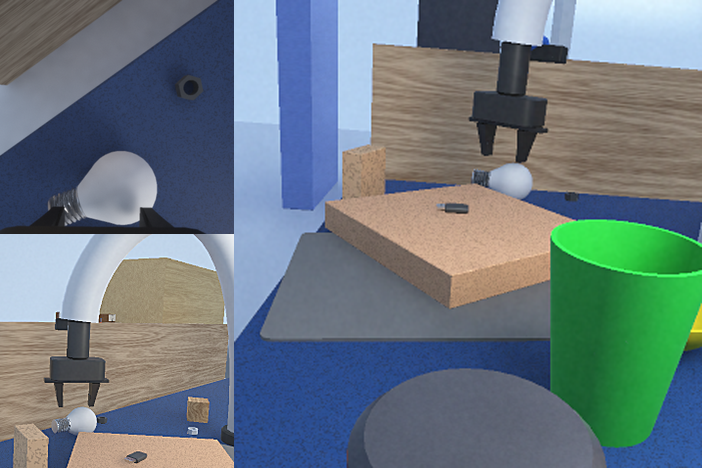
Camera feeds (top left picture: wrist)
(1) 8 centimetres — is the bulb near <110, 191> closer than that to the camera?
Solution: Nope.
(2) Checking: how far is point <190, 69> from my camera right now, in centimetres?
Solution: 19.4 centimetres.
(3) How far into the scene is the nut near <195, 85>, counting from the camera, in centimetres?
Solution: 19.0 centimetres.
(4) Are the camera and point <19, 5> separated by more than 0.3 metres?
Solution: Yep.
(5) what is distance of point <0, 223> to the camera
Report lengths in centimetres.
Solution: 20.0 centimetres.
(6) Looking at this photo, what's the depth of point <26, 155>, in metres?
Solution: 0.194 metres.
